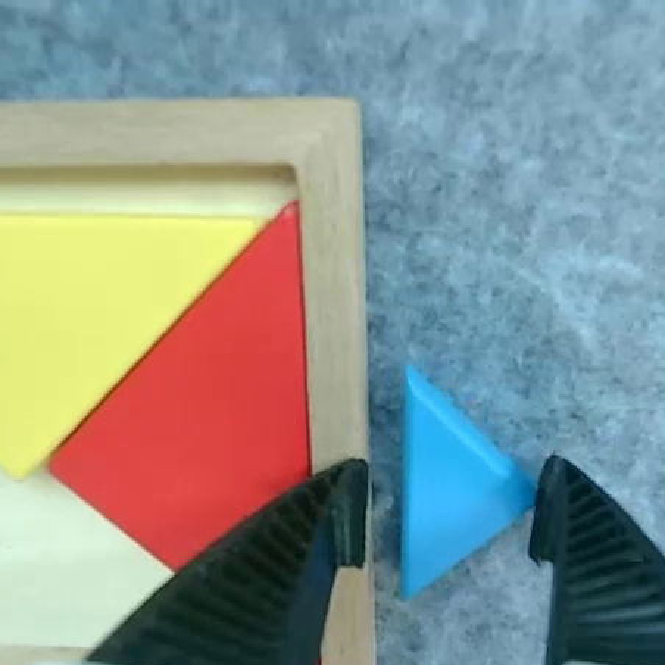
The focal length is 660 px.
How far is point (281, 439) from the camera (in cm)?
11.5
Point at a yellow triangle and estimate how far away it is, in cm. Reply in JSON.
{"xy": [40, 308], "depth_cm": 11.0}
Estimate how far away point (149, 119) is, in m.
0.101
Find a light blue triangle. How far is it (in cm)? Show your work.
Position in the image: (465, 492)
Opposite edges: (404, 481), (533, 484)
Apparent size = sqrt((533 - 404)^2 + (484 - 481)^2) = 129 px
Real size ≈ 2.3 cm
Distance from the camera = focal length * real size / apparent size = 660 * 2.3 / 129 = 11.8 cm
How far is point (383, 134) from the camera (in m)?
0.108
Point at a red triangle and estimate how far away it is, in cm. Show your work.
Position in the image: (200, 434)
Opposite edges: (168, 333), (310, 466)
Apparent size = sqrt((310 - 168)^2 + (466 - 333)^2) = 195 px
Real size ≈ 3.3 cm
Distance from the camera = focal length * real size / apparent size = 660 * 3.3 / 195 = 11.2 cm
